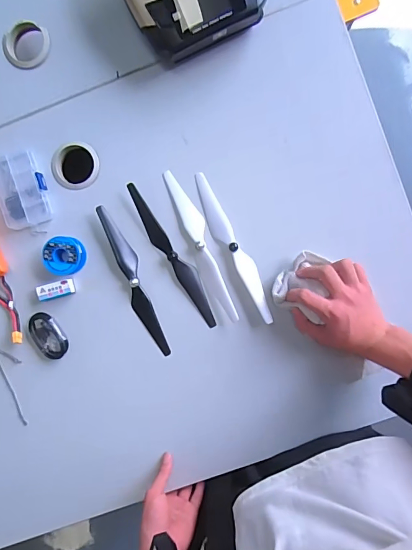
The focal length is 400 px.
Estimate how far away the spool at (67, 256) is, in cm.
58.2
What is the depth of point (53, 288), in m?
0.577
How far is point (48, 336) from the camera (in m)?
0.591
